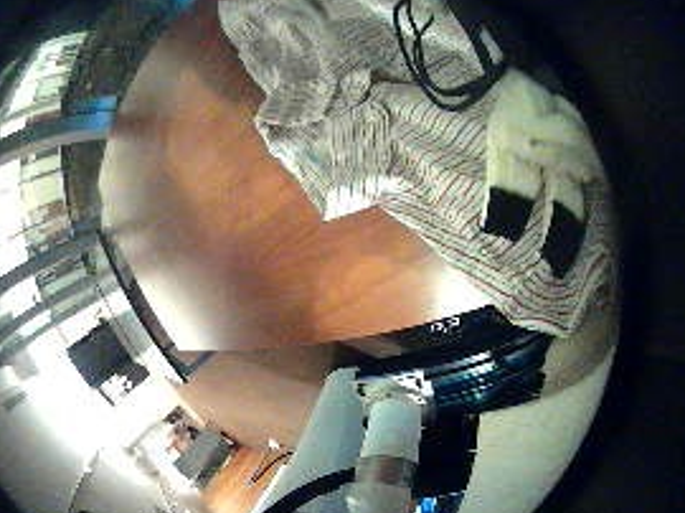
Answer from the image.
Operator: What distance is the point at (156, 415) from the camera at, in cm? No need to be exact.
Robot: The camera is 276 centimetres from the point at (156, 415).
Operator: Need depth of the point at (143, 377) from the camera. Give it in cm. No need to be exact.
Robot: 282 centimetres or so.
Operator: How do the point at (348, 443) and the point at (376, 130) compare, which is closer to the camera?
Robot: That would be the point at (376, 130).
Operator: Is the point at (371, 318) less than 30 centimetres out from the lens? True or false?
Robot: true
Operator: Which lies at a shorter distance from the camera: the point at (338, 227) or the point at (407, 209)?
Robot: The point at (407, 209).
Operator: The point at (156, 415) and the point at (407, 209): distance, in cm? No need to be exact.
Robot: The distance is about 817 centimetres.
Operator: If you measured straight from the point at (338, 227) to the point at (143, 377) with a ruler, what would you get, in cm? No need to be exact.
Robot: About 723 centimetres, straight-line.
